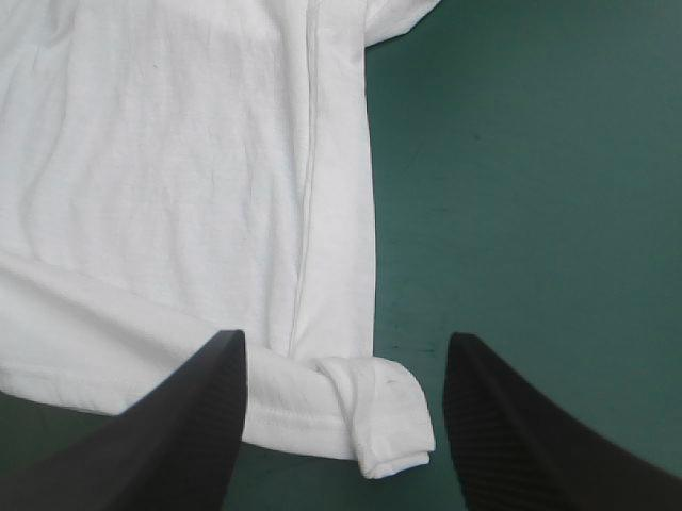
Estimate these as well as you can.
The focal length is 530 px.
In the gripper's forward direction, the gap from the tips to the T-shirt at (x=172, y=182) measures 227 mm.
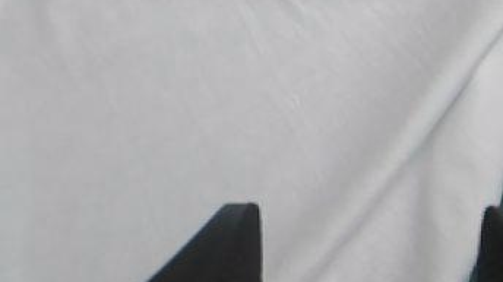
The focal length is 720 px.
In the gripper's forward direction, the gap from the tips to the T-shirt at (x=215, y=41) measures 290 mm.
